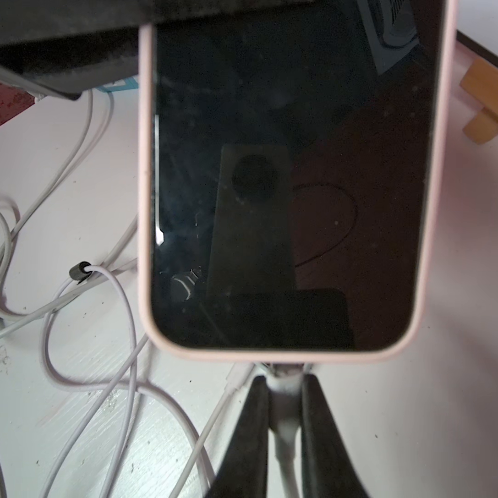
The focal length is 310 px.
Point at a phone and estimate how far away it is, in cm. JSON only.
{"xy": [294, 101], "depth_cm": 7.7}
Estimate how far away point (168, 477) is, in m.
0.180
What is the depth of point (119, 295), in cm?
23.0
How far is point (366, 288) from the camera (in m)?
0.080
